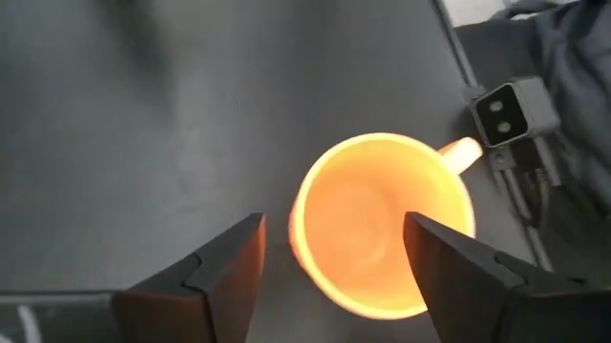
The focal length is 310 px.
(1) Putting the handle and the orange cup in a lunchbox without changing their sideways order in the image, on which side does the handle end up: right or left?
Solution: right
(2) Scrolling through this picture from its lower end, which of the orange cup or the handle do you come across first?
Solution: the orange cup
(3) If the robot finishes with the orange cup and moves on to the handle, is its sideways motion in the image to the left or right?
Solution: right
